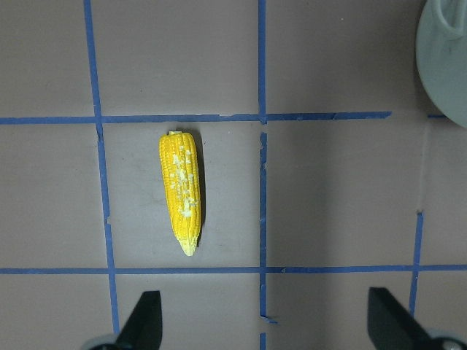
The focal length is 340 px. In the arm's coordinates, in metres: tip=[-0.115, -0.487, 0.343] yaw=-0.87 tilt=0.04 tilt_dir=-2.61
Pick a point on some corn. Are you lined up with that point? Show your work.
Corn: pixel (177, 149)
Spot straight below the gripper: (246, 180)
Offset right in the picture: about -0.092 m
Offset up in the picture: about 0.052 m
Picture right, in the arm's axes = (cos(yaw), sin(yaw)) = (cos(-0.87), sin(-0.87)) = (0.645, -0.764)
Picture up, in the arm's axes = (-sin(yaw), cos(yaw)) = (0.764, 0.645)
Move = offset right * picture right + offset up * picture up = -0.092 * (0.645, -0.764) + 0.052 * (0.764, 0.645) = (-0.020, 0.104) m
Goal = tip + move = (-0.115, -0.487) + (-0.020, 0.104) = (-0.135, -0.383) m
Length of the move = sqrt((-0.020)^2 + 0.104^2) = 0.106 m
Lined up (within 0.02 m)? 0.106 >= 0.02, so no
